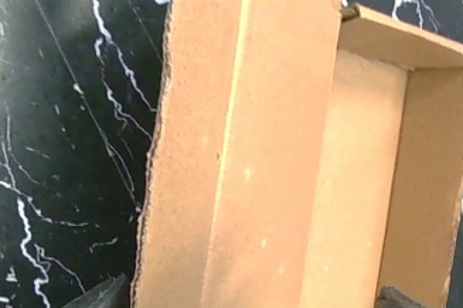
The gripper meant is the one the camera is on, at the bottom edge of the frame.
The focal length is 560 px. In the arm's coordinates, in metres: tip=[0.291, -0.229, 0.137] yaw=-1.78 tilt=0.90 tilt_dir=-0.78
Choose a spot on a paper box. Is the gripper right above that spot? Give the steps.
Paper box: pixel (366, 143)
Going straight down, the gripper lands at: (211, 280)
Offset right in the picture ≈ 0.156 m
Offset up in the picture ≈ 0.040 m
Picture right, in the arm's axes = (cos(yaw), sin(yaw)) = (cos(-1.78), sin(-1.78)) = (-0.208, -0.978)
Picture up, in the arm's axes = (-sin(yaw), cos(yaw)) = (0.978, -0.208)
Move = offset right × picture right + offset up × picture up = 0.156 × (-0.208, -0.978) + 0.040 × (0.978, -0.208) = (0.007, -0.161) m
Target = tip + move = (0.291, -0.229) + (0.007, -0.161) = (0.298, -0.390) m
Distance to move = √(0.007² + (-0.161)²) = 0.161 m
Lined up (within 0.02 m)? 0.161 ≥ 0.02, so no
